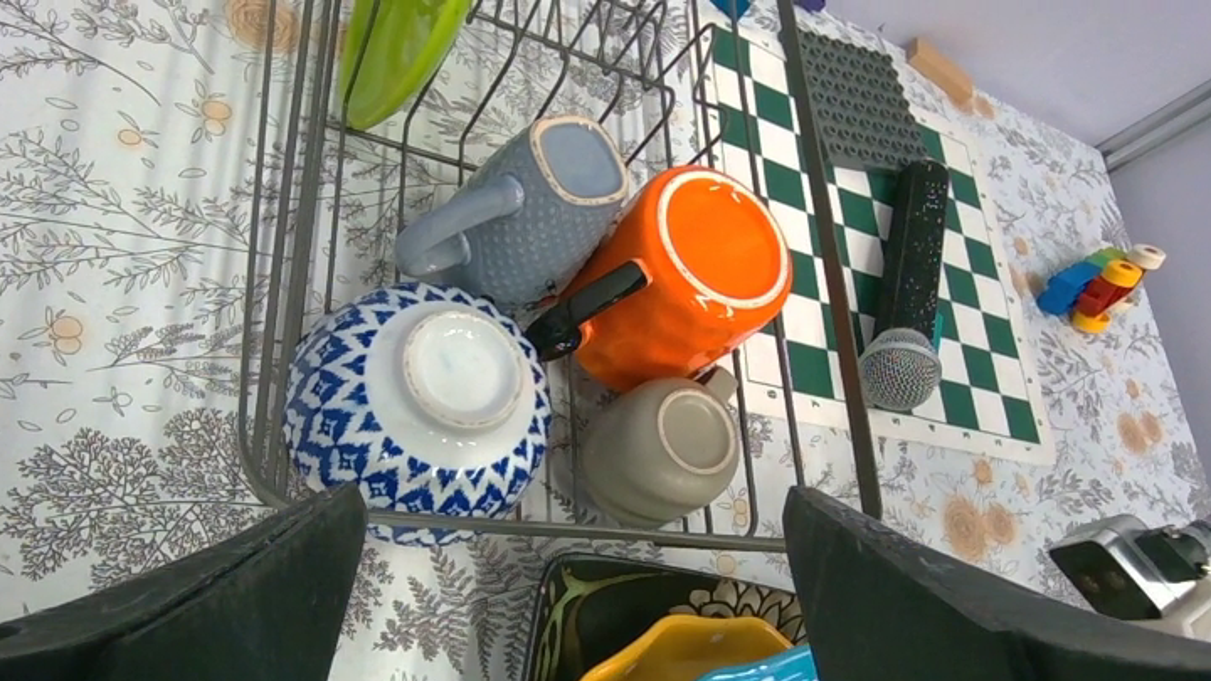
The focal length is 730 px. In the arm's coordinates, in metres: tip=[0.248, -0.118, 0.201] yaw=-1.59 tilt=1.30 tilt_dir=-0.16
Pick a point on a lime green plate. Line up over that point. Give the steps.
Lime green plate: pixel (399, 51)
Spot straight below the gripper: (367, 607)
Offset right in the image ≈ -0.029 m (measured in the arm's xy plane; from this camera angle, the point appears right of the landing spot)
Offset up in the image ≈ 0.223 m
Image right, in the arm's axes = (cos(yaw), sin(yaw)) = (cos(-1.59), sin(-1.59)) = (-0.019, -1.000)
Image up, in the arm's axes = (-sin(yaw), cos(yaw)) = (1.000, -0.019)
Move = offset right × image right + offset up × image up = -0.029 × (-0.019, -1.000) + 0.223 × (1.000, -0.019) = (0.224, 0.025) m
Goal = tip + move = (0.248, -0.118) + (0.224, 0.025) = (0.472, -0.093) m
Length of the move = √(0.224² + 0.025²) = 0.225 m
Lined up to begin with (within 0.02 m)? 0.225 ≥ 0.02, so no
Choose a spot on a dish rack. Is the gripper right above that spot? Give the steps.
Dish rack: pixel (602, 59)
Spot straight below the gripper: (367, 607)
Offset right in the image ≈ 0.108 m
Offset up in the image ≈ 0.352 m
Image right, in the arm's axes = (cos(yaw), sin(yaw)) = (cos(-1.59), sin(-1.59)) = (-0.019, -1.000)
Image up, in the arm's axes = (-sin(yaw), cos(yaw)) = (1.000, -0.019)
Move = offset right × image right + offset up × image up = 0.108 × (-0.019, -1.000) + 0.352 × (1.000, -0.019) = (0.350, -0.115) m
Goal = tip + move = (0.248, -0.118) + (0.350, -0.115) = (0.598, -0.233) m
Length of the move = √(0.350² + (-0.115)²) = 0.368 m
Lined up (within 0.02 m)? 0.368 ≥ 0.02, so no
